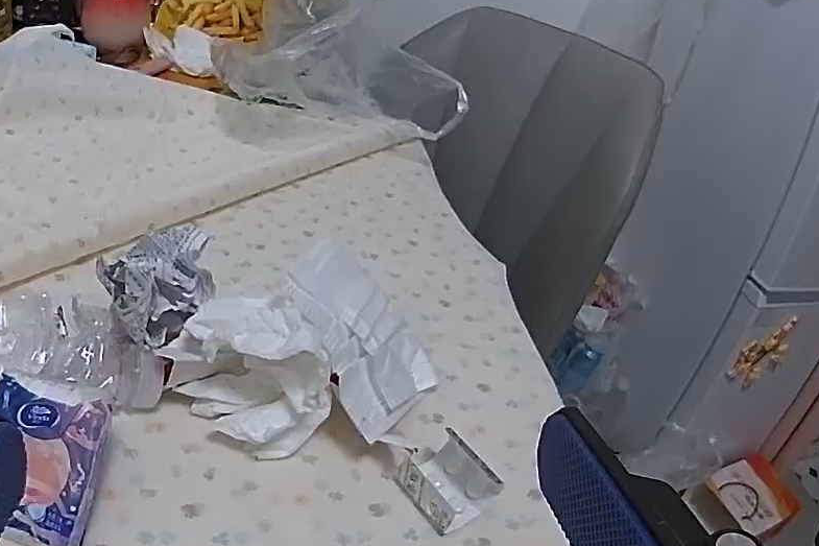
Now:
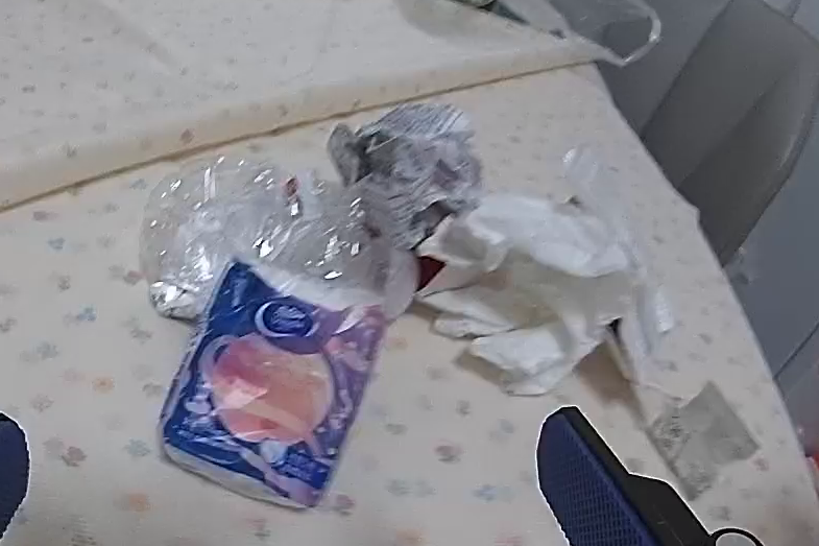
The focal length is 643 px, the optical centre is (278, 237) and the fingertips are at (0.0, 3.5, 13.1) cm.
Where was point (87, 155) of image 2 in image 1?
out of view
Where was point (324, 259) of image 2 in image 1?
[79, 367]
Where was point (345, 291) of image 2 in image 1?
[83, 390]
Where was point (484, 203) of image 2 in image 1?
[202, 307]
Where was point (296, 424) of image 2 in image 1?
[49, 490]
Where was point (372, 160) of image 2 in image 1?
[119, 283]
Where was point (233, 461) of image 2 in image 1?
[8, 519]
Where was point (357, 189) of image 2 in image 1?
[111, 307]
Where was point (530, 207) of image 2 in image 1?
[246, 305]
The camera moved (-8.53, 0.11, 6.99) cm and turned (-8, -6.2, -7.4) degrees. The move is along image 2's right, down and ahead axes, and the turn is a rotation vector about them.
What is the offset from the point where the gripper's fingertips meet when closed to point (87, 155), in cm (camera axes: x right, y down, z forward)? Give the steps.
Match in image 1: out of view, so can't triangulate
Depth ≈ 29.2 cm
Right of the camera ≈ -9.0 cm
Down from the camera ≈ -3.9 cm
Offset = (right, down, depth) - fingertips = (-9.0, -3.9, 29.2) - (0.0, 3.5, 13.1) = (-9.0, -7.4, 16.1) cm
If I closed now, would that point be between the fingertips? no
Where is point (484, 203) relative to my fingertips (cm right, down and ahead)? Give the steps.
Match in image 1: (202, 307)
Lens distortion: small
With the camera's turn undone = (202, 307) rotated by (8, 6.2, 7.4) degrees = (270, 211)
Disparity in x = 270 - 484 = -214 px
Pixels from centre = 270 - 278 = -8 px
Depth = (focal length * move right - pixels from centre * move ahead) / disparity = (643 * (-8.53) - (-8) * 6.99) / (-214) = (-5484.79 - (-55.92)) / (-214) = -5428.87 / (-214) = 25.4 cm
Right of the camera ≈ 8.4 cm
Down from the camera ≈ -1.4 cm
Offset = (right, down, depth) - fingertips = (8.4, -1.4, 25.4) - (0.0, 3.5, 13.1) = (8.4, -4.9, 12.3) cm
If I closed now, would that point be between the fingertips? no
